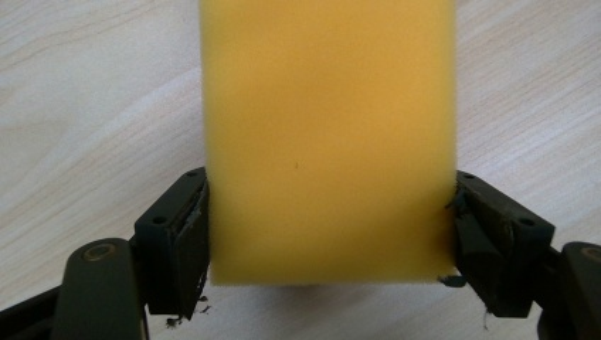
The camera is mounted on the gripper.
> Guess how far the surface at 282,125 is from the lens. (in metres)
0.084 metres
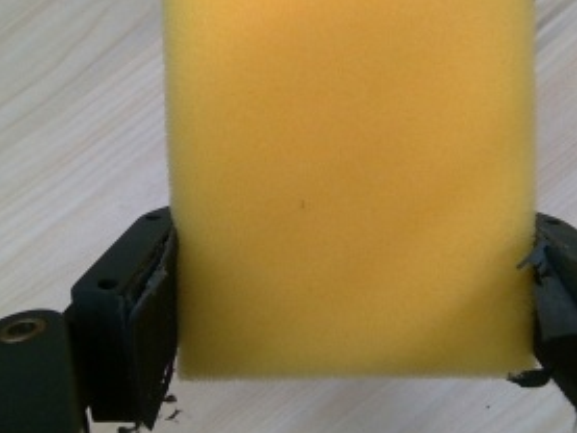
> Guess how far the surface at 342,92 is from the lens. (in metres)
0.084 metres
